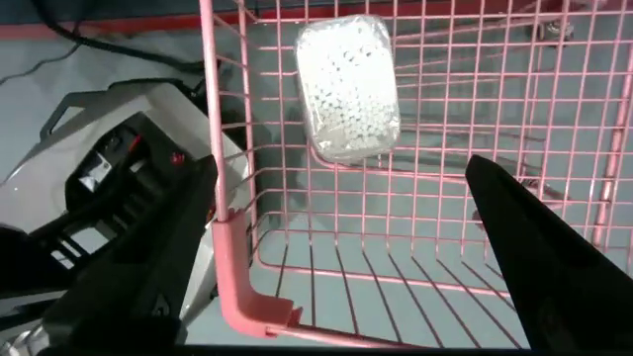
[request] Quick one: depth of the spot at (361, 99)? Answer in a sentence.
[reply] The distance from the camera to the spot at (361, 99) comes out to 22.8 centimeters.
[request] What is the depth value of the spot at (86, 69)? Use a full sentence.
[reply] Seen from the camera, the spot at (86, 69) lies at a depth of 93.7 centimeters.
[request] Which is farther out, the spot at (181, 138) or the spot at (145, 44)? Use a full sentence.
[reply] In terms of distance to the camera, between the spot at (181, 138) and the spot at (145, 44) the larger belongs to the spot at (145, 44).
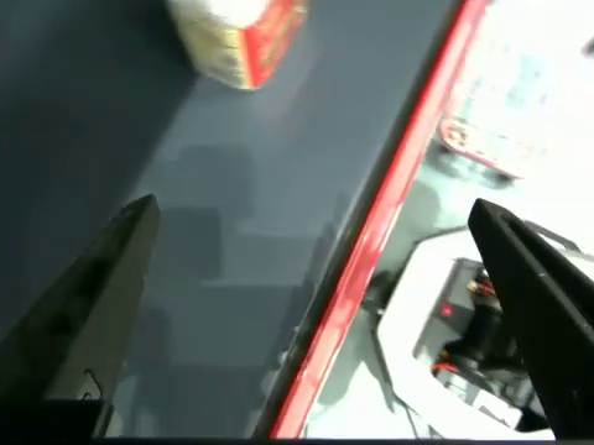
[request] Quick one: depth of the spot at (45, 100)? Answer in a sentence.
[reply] The distance from the camera to the spot at (45, 100) comes out to 27.9 centimeters.
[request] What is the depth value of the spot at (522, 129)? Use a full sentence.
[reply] Seen from the camera, the spot at (522, 129) lies at a depth of 127.6 centimeters.
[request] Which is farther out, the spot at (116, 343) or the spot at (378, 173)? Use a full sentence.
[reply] In terms of distance to the camera, between the spot at (116, 343) and the spot at (378, 173) the larger belongs to the spot at (378, 173).
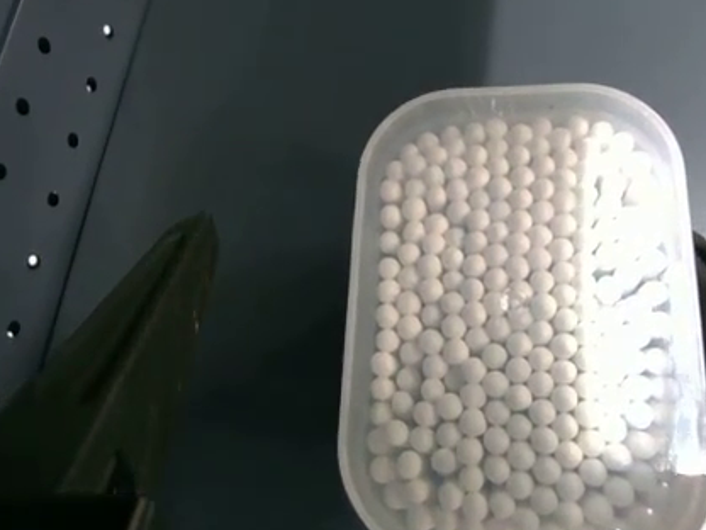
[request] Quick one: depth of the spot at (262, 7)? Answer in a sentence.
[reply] The distance from the camera to the spot at (262, 7) comes out to 24.9 centimeters.
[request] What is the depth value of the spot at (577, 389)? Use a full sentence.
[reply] Seen from the camera, the spot at (577, 389) lies at a depth of 8.9 centimeters.
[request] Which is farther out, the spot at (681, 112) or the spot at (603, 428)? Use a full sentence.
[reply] In terms of distance to the camera, between the spot at (681, 112) and the spot at (603, 428) the larger belongs to the spot at (681, 112).
